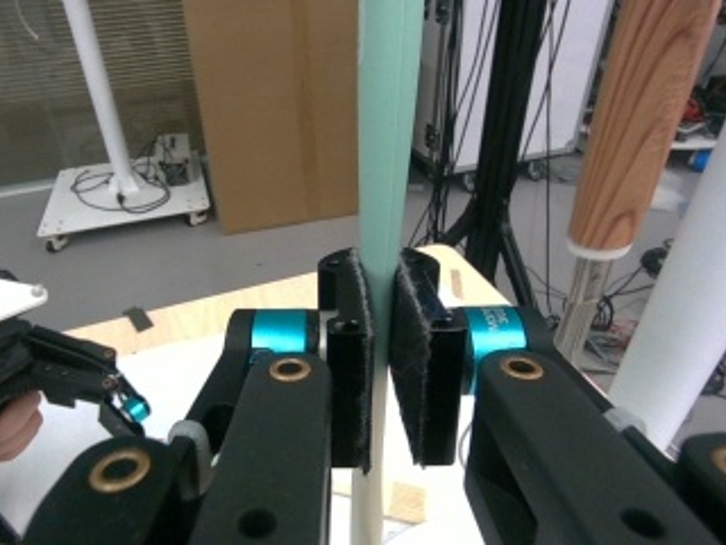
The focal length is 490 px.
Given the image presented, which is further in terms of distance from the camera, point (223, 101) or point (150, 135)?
point (150, 135)

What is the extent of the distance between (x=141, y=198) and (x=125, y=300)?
592 millimetres

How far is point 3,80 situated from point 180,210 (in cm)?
99.3

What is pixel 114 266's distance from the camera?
1.760 meters

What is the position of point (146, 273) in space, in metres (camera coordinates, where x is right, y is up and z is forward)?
(-0.785, -0.004, 1.728)

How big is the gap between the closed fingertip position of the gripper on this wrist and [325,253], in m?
1.749

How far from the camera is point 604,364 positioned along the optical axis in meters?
1.421

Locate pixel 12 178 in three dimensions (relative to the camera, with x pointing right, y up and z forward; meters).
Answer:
(-1.662, 0.447, 2.201)

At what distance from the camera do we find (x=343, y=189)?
6.625 feet

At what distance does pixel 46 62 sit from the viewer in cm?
201.9

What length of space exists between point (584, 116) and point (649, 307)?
2615mm

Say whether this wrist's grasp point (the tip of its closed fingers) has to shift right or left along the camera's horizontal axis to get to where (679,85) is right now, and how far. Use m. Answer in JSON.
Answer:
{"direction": "right", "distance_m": 0.075}

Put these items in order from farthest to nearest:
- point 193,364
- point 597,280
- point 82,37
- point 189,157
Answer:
1. point 189,157
2. point 82,37
3. point 193,364
4. point 597,280

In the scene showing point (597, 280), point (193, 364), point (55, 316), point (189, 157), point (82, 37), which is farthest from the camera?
point (189, 157)

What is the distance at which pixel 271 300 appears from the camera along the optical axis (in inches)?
25.08

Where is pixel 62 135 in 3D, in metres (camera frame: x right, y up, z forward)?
(-1.408, 0.644, 2.194)

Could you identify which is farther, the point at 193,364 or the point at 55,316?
the point at 55,316

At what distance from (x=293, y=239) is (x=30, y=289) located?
5.464 feet

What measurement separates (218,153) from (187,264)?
42.5 centimetres

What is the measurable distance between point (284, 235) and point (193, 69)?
0.685 m

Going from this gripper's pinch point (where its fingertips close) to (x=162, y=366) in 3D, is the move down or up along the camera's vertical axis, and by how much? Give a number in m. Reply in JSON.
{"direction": "down", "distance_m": 0.096}

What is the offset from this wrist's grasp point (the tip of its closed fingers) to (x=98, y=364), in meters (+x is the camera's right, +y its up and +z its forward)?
(-0.170, -0.053, 0.191)

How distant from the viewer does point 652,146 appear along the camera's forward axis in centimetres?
13.0

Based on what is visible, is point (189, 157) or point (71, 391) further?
point (189, 157)

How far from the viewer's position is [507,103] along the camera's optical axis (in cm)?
130.6

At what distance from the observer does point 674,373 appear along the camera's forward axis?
13.0 centimetres

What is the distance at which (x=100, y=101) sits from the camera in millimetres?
1854
